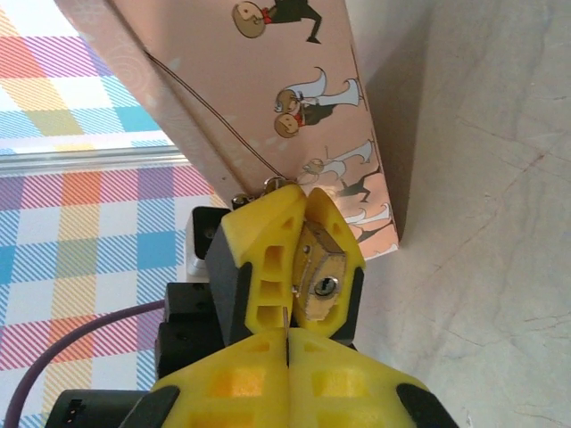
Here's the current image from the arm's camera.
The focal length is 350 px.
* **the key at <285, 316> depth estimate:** 14 centimeters
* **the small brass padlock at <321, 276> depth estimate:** 13 centimeters
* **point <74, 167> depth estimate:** 85 centimeters
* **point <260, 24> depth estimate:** 12 centimeters
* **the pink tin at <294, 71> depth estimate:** 13 centimeters
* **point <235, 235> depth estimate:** 14 centimeters
